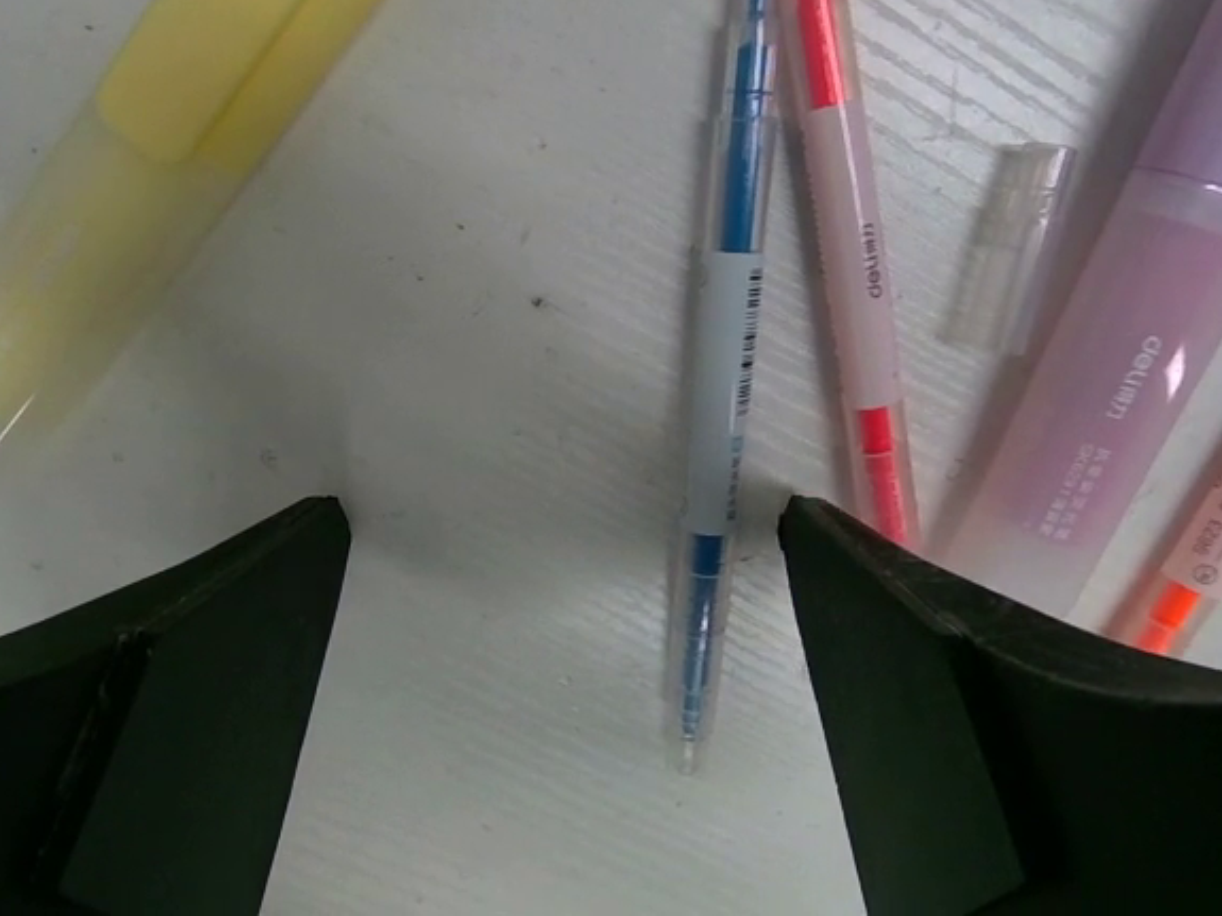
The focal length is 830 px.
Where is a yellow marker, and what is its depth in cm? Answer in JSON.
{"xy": [154, 183], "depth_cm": 12.3}
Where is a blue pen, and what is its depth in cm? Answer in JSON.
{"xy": [721, 351], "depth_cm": 13.9}
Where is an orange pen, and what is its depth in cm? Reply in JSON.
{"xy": [1210, 557], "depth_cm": 15.1}
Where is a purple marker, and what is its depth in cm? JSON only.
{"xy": [1131, 343], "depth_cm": 13.0}
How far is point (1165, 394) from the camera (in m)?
0.13
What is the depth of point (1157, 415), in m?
0.13
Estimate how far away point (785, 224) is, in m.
0.14
